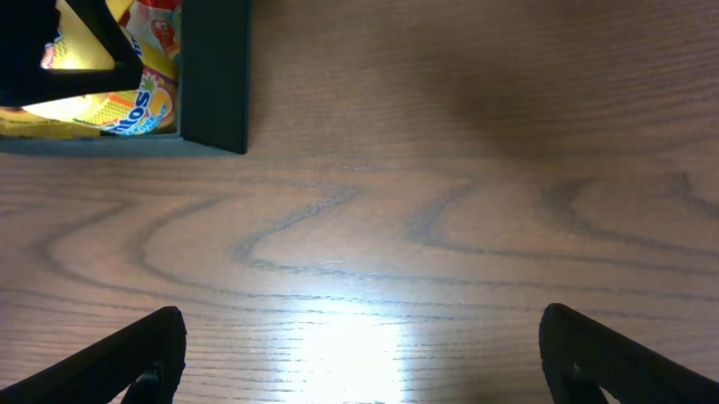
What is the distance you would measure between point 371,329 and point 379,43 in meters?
0.214

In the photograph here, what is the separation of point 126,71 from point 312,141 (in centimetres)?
13.3

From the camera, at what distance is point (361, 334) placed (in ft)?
0.893

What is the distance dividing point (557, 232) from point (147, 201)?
0.319 m

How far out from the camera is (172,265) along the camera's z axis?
11.78 inches

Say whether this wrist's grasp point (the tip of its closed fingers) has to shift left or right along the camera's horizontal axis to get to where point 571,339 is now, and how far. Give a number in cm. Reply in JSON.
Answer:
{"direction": "right", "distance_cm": 4.8}

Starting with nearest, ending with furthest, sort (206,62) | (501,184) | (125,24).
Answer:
(206,62) < (501,184) < (125,24)

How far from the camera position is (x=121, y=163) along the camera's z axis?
0.308 m

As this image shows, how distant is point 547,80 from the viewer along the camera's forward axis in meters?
0.252

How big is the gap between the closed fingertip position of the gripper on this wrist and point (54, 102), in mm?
167

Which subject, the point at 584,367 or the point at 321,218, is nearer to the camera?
the point at 584,367

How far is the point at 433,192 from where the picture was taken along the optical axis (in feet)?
0.867

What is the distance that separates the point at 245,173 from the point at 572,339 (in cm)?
25.5

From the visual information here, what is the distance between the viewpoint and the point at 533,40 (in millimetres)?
254

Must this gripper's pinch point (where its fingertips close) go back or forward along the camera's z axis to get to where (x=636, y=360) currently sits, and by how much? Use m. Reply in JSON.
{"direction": "back", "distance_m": 0.033}

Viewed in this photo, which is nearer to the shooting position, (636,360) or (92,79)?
(636,360)

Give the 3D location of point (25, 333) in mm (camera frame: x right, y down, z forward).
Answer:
(-296, 119, 323)

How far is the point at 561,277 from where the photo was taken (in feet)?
0.817

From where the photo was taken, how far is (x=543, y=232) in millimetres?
251

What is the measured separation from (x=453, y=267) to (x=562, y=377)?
0.179 metres

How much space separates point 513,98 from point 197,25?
0.216 metres

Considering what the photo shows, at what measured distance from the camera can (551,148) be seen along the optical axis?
0.251 meters

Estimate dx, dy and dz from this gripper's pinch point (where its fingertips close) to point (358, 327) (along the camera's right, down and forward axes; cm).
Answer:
(0.2, 6.0, 17.8)

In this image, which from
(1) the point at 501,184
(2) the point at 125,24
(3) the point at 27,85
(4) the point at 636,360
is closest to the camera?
(4) the point at 636,360

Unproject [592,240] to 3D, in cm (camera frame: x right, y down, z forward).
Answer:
(16.1, 2.7, 24.6)

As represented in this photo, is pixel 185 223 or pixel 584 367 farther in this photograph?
pixel 185 223

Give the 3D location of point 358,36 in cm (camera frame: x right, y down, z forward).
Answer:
(0.2, -12.4, 27.5)
